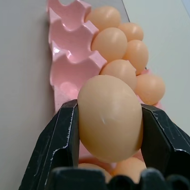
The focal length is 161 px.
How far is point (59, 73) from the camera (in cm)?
15.3
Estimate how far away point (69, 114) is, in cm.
7.6
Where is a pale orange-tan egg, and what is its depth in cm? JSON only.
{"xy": [109, 117], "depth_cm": 7.8}
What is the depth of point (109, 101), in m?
0.081
